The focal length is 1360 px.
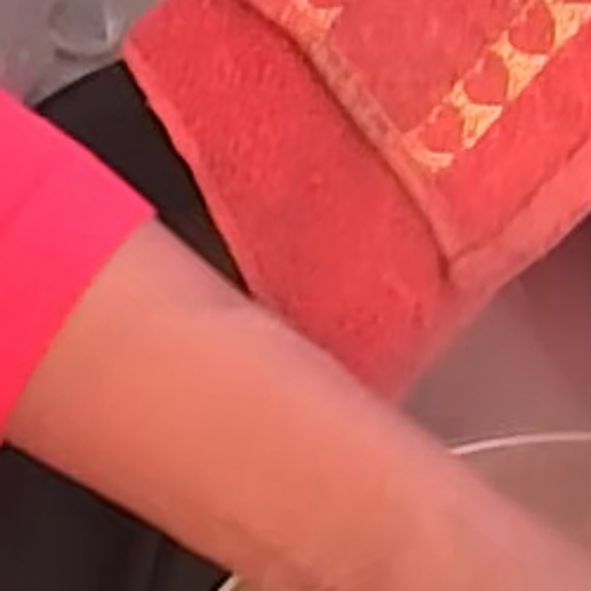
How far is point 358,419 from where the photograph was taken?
0.29m

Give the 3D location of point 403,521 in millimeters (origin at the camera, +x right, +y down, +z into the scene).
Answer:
(22, 47, 282)

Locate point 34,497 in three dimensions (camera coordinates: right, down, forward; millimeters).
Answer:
(-74, 57, 385)

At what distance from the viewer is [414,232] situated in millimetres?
354

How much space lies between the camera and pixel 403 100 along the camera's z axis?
345mm

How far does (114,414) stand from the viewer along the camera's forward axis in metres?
0.30

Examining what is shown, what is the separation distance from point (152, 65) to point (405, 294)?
0.318ft

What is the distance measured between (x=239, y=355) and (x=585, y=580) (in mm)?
87

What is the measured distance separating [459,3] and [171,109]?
0.09 m

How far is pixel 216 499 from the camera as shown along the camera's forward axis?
0.30 meters

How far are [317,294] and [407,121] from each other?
51mm

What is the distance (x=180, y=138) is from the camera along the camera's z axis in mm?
368

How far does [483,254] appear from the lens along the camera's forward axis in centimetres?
35.6

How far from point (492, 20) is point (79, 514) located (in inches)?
6.97

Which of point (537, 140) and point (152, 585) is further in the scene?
point (152, 585)

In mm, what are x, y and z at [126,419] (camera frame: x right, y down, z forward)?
(-37, 27, 301)

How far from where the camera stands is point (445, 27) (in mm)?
337

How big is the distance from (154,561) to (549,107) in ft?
0.55

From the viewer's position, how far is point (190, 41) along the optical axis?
0.38 m
